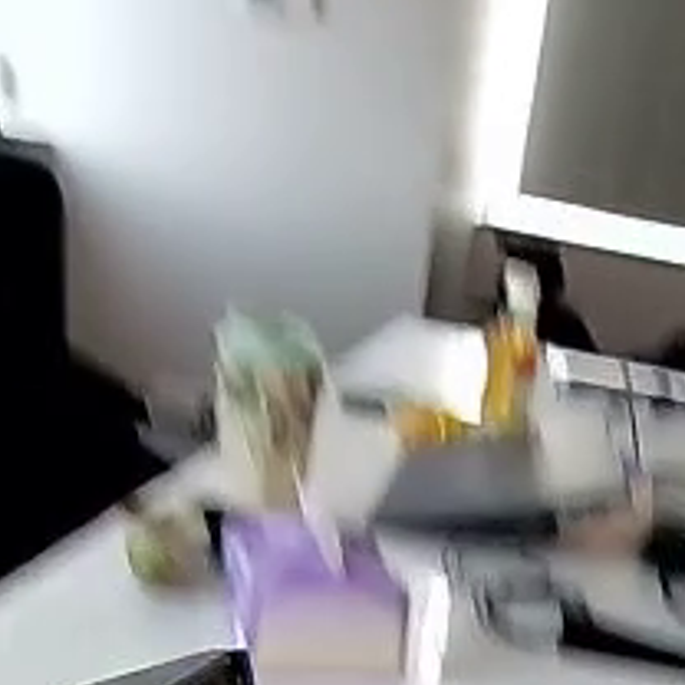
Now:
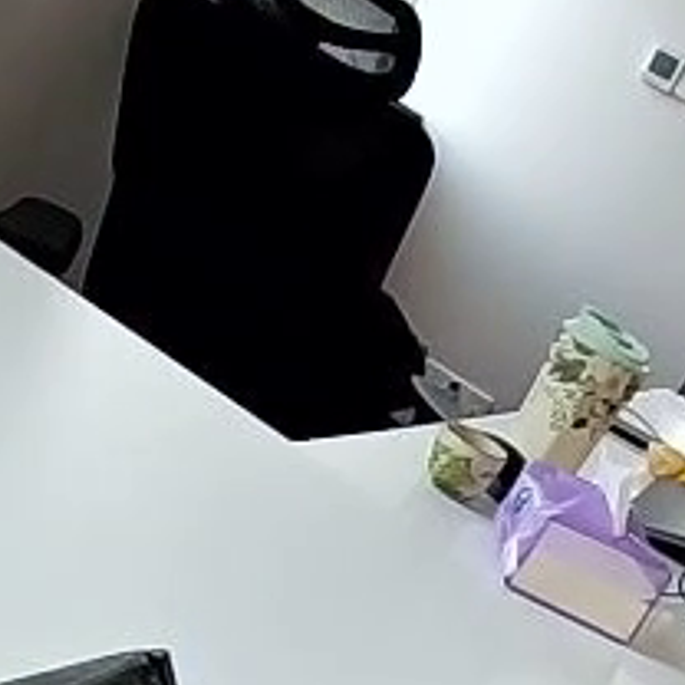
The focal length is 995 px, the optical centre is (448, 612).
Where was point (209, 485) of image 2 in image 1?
out of view
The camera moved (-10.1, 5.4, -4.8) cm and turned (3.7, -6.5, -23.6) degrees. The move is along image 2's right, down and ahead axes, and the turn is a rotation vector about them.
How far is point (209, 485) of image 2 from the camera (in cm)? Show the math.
Match in image 1: out of view, so can't triangulate
Depth ≈ 52.8 cm
